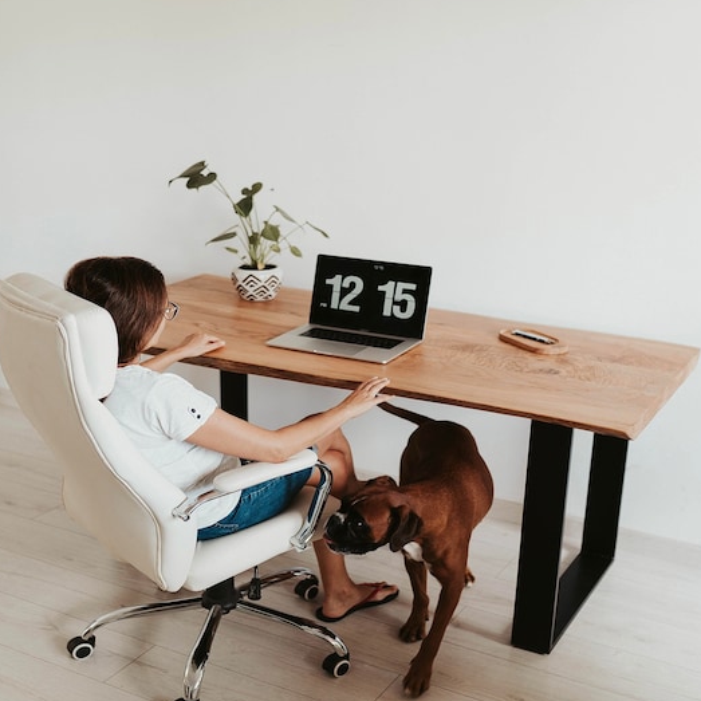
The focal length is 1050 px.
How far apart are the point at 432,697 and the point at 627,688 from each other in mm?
455

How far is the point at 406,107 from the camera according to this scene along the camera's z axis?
3.11 meters

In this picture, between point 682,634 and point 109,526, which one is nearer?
point 109,526

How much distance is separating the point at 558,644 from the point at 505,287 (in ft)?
3.46

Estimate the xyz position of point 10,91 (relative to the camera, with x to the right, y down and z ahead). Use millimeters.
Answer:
(-1227, -932, 3790)

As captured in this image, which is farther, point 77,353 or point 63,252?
point 63,252

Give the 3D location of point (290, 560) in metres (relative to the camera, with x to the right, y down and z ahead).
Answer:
(-0.17, 0.60, 2.99)

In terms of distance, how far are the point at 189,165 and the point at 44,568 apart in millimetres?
1410

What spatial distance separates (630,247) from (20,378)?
170cm

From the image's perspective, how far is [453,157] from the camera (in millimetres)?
3080

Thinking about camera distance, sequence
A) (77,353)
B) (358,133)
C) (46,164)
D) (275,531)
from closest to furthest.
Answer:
(77,353), (275,531), (358,133), (46,164)

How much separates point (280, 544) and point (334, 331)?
72 centimetres

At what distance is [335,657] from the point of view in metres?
2.39

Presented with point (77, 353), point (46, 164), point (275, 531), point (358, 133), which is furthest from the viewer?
point (46, 164)

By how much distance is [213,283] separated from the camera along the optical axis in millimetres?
3336

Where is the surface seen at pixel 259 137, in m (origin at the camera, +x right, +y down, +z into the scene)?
(-0.29, -0.68, 3.38)

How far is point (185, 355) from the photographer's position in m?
2.54

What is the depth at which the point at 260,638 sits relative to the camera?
8.40 ft

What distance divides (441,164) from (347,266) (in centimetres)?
53

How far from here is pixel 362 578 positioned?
2.87 metres

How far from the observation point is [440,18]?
9.82 feet

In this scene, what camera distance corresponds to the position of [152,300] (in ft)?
7.01

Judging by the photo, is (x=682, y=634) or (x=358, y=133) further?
(x=358, y=133)
